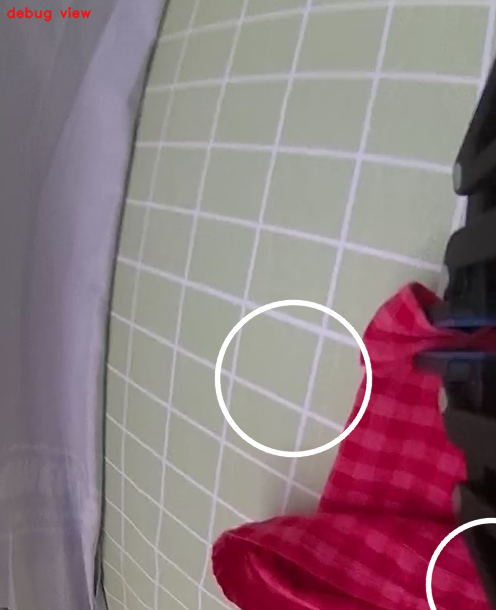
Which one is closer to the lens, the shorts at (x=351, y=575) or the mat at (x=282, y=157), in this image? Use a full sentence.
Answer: Out of the shorts at (x=351, y=575) and the mat at (x=282, y=157), closest to the camera is the shorts.
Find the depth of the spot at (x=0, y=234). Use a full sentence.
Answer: The spot at (x=0, y=234) appears at a camera distance of 27.0 centimetres.
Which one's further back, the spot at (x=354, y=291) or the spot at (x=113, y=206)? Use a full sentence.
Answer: Of the spot at (x=354, y=291) and the spot at (x=113, y=206), the more distant from the viewpoint is the spot at (x=113, y=206).
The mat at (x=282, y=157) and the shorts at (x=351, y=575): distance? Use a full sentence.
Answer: A straight line from the mat at (x=282, y=157) to the shorts at (x=351, y=575) would be 19.0 centimetres long.
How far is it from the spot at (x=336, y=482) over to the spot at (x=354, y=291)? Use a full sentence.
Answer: The spot at (x=336, y=482) and the spot at (x=354, y=291) are 8.0 centimetres apart.
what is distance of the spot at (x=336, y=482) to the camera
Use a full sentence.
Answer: The depth of the spot at (x=336, y=482) is 17.8 centimetres.
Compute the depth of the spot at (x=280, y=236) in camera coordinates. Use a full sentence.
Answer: The spot at (x=280, y=236) has a depth from the camera of 21.6 centimetres.
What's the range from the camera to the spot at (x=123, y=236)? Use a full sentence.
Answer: In this image, the depth of the spot at (x=123, y=236) is roughly 30.3 centimetres.
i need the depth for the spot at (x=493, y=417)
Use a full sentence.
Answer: The spot at (x=493, y=417) has a depth from the camera of 7.1 centimetres.
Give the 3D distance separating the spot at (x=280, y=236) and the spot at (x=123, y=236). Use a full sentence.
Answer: The estimated distance from the spot at (x=123, y=236) to the spot at (x=280, y=236) is 13.2 centimetres.
